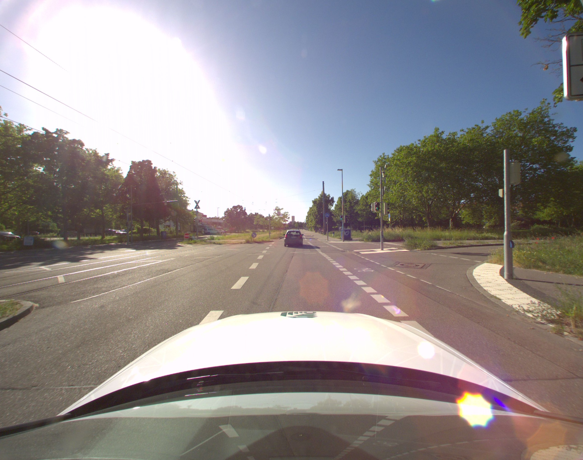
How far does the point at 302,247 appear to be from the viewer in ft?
62.1

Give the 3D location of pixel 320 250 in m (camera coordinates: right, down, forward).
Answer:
(1.82, 1.58, 15.78)

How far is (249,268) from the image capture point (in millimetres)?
8833

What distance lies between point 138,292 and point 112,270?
4806mm

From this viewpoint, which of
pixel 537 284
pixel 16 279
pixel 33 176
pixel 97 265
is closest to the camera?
pixel 537 284

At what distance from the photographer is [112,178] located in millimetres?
28134

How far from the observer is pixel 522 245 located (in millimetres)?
7755

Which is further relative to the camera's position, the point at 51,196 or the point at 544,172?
the point at 544,172

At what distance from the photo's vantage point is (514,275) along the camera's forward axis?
6.06 metres

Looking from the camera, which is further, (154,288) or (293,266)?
(293,266)

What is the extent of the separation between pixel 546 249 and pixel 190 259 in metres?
14.9

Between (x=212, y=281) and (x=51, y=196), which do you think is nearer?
(x=212, y=281)

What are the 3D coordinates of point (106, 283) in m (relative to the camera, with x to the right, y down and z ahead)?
(-5.68, 1.62, 6.55)

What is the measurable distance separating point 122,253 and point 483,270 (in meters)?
20.6

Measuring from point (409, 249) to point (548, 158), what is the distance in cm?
2612

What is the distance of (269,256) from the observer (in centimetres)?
1257

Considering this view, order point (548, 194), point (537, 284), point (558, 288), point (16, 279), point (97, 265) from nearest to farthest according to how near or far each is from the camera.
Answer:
point (558, 288) < point (537, 284) < point (16, 279) < point (97, 265) < point (548, 194)

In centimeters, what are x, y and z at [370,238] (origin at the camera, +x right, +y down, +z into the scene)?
(796, 106, 2329)

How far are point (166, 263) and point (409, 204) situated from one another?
107 feet

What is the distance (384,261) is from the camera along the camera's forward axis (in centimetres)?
1002

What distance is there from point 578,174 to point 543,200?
4.32 metres

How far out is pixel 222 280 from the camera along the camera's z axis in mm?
6651

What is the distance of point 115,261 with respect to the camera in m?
11.3
